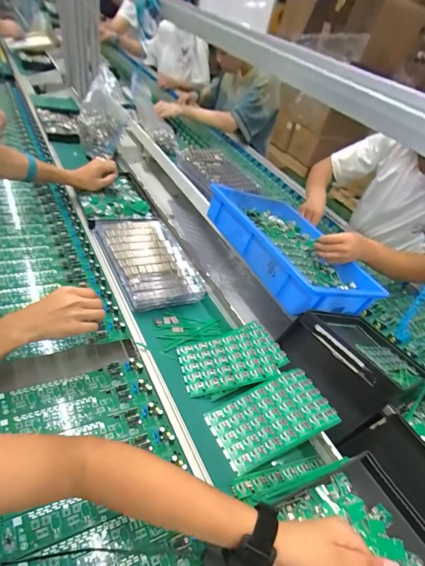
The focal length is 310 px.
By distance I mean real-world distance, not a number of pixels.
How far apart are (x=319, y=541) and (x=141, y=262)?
1.943ft

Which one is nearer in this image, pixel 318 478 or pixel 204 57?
pixel 318 478

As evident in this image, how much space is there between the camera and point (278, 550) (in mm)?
240

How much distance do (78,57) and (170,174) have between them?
72.5 cm

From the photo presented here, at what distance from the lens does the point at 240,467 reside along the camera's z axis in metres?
0.412

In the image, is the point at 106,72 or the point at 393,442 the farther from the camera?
the point at 106,72

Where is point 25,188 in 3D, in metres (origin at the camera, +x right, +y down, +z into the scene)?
(-0.516, -0.233, 0.899)

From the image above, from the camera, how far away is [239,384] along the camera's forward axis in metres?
0.515

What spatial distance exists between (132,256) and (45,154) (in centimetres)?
75.7

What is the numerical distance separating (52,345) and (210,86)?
175.7cm

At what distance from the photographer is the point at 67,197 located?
3.009 ft

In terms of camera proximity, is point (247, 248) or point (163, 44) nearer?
point (247, 248)

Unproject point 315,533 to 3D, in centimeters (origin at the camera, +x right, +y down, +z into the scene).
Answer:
(10.2, 24.7, 25.7)

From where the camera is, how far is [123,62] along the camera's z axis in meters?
2.084

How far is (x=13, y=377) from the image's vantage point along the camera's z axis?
0.573 meters

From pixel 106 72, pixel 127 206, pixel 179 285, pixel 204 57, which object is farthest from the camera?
pixel 204 57

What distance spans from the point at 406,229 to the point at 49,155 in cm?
122.3

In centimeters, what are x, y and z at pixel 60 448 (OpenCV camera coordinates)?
(-14.3, 15.8, 25.0)

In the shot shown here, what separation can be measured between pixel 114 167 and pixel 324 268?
624 mm

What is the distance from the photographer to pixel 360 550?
249mm

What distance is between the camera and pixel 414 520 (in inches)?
14.08

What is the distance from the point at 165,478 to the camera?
26.2cm

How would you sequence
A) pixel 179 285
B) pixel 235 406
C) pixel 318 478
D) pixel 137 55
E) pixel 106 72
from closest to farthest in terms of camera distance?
pixel 318 478
pixel 235 406
pixel 179 285
pixel 106 72
pixel 137 55
